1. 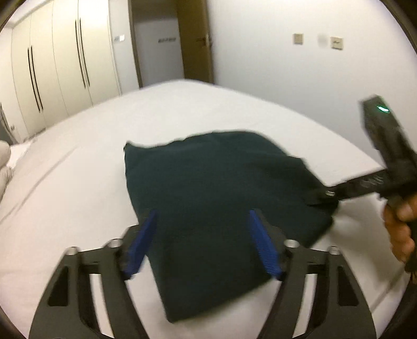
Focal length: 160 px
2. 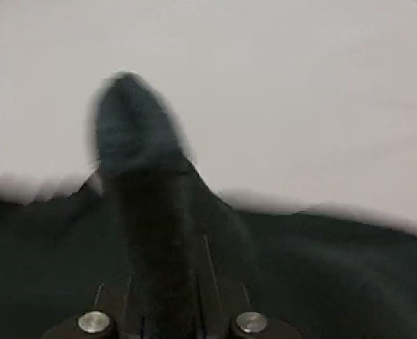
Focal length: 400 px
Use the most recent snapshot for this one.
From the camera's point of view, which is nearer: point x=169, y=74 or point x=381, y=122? Point x=381, y=122 is in front.
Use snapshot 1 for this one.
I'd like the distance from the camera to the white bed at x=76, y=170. It's about 13.6in away.
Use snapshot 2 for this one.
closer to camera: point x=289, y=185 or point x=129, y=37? I'd say point x=289, y=185.
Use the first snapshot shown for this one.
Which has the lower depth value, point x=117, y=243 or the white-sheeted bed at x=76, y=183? Looks like point x=117, y=243.
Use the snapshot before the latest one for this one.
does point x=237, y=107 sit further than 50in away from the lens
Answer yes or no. no
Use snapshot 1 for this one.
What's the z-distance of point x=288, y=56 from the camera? Looks like 40.7in.
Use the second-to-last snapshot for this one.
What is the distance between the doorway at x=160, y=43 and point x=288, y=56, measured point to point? roughly 111.3in
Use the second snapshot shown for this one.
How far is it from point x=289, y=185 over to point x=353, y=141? Roughly 2.5in.
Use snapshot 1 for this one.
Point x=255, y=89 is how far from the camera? Roughly 63.5in.
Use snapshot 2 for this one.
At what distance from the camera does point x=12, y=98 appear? 17.8in.
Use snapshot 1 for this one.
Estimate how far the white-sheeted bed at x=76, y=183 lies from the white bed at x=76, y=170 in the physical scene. roughly 2.7in
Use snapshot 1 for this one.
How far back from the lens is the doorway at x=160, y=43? Depth: 100.7in.
